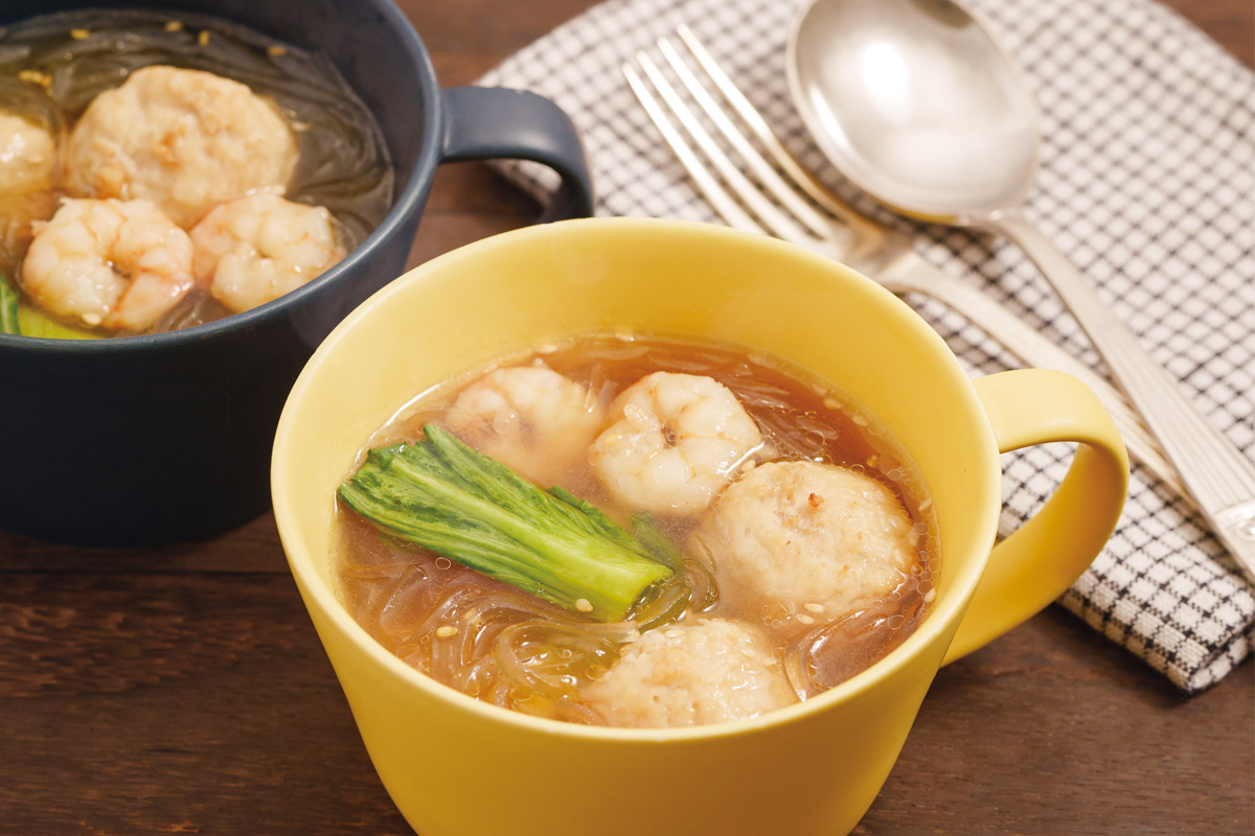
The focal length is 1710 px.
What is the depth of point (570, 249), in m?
0.275
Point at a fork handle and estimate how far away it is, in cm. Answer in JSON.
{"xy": [1028, 350], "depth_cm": 33.6}
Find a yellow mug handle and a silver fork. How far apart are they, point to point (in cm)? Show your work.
Yellow mug handle: pixel (1062, 514), depth: about 26.6 cm
Silver fork: pixel (839, 222), depth: about 36.8 cm
Gap in the image plane: about 6.1 cm
Depth gap = 36.8 - 26.6 = 10.2 cm
Total distance = sqrt(gap in the image plane^2 + depth gap^2) = sqrt(6.1^2 + 10.2^2) = 11.9 cm
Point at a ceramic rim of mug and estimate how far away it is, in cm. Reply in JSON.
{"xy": [638, 735], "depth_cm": 21.8}
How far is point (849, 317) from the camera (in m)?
0.270
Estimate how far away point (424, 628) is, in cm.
25.9
